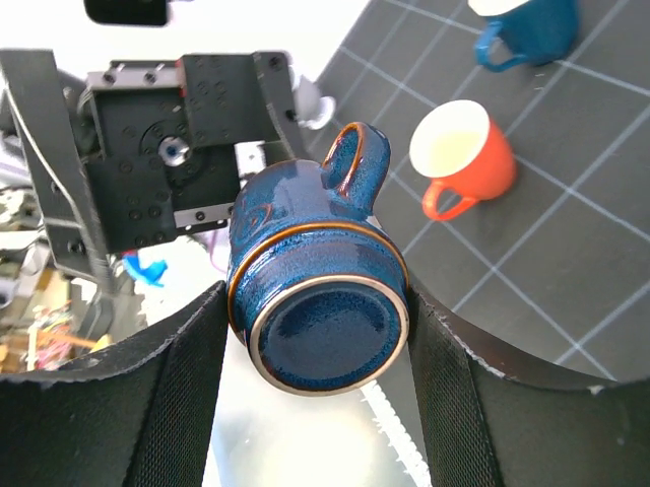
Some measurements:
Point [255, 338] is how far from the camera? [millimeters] Somewhere near 118 millimeters.
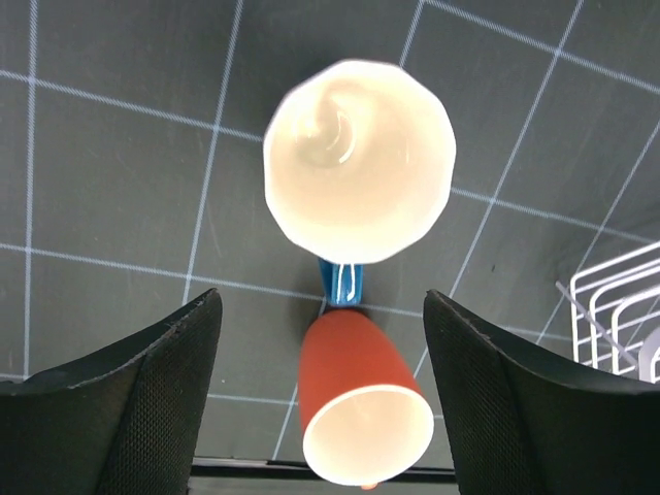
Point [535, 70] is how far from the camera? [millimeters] Somewhere near 275 millimeters.
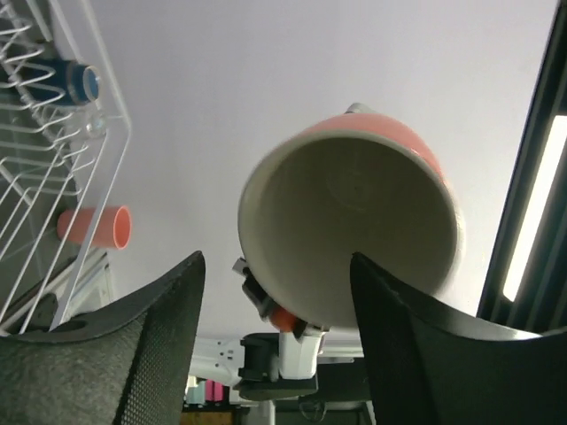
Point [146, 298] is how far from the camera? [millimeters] Somewhere near 92 millimeters.
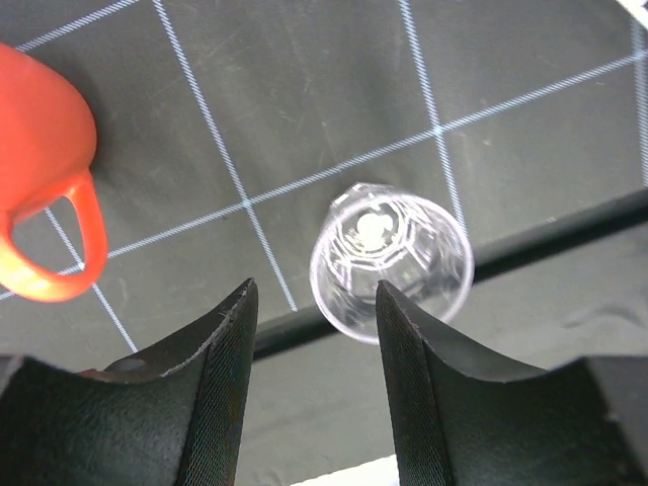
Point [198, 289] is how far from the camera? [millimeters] Somewhere near 235 millimeters.
